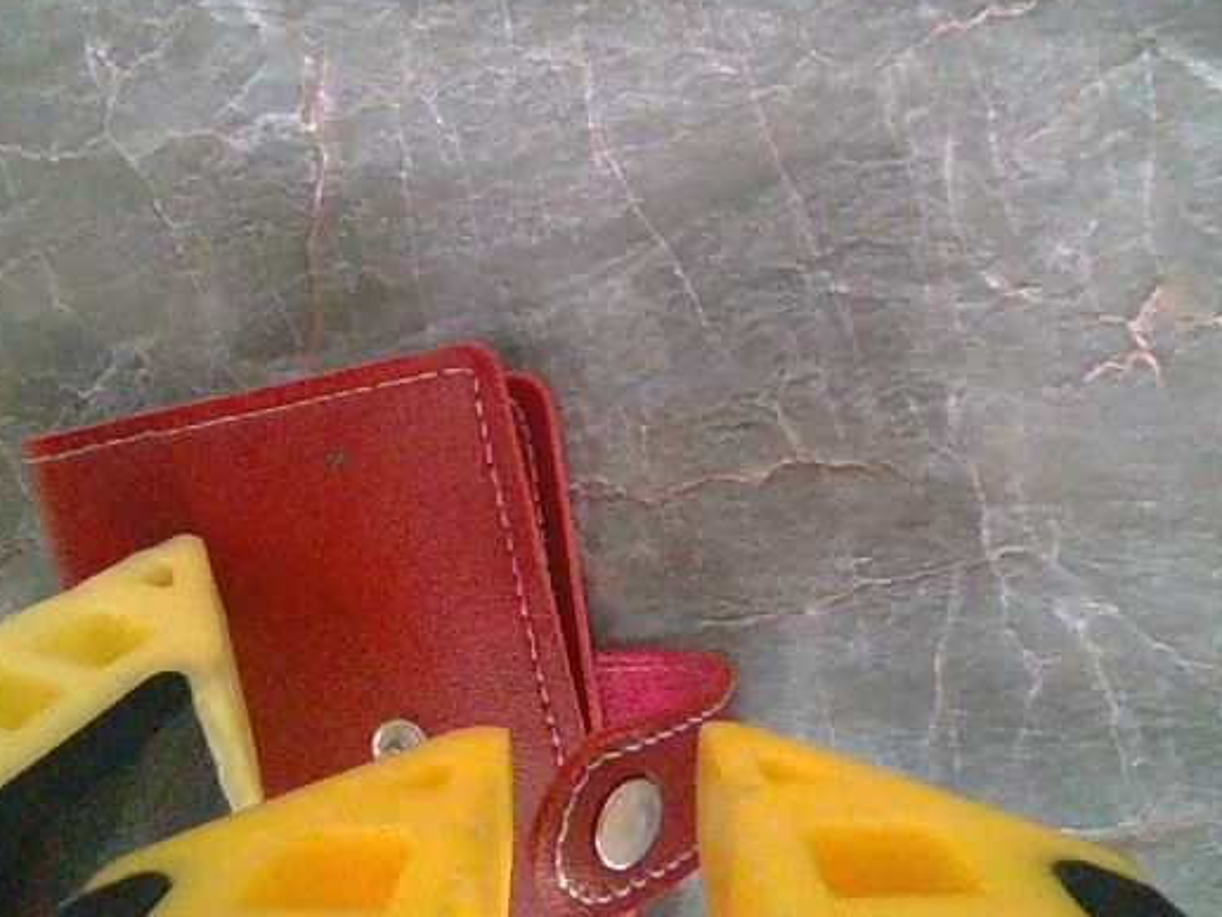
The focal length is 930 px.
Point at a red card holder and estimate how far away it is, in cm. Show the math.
Pixel: (377, 506)
Opposite edges: (218, 397), (684, 873)
Size in pixels = √((684 − 218)² + (873 − 397)²) = 666 px
Real size ≈ 8.4 cm
Distance from the camera = focal length × real size ÷ size in pixels = 930 × 8.4 ÷ 666 = 11.7 cm
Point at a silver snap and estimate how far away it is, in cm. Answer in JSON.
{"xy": [627, 826], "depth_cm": 10.1}
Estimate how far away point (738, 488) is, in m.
0.123
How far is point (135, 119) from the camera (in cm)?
13.1
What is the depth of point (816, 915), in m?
0.058
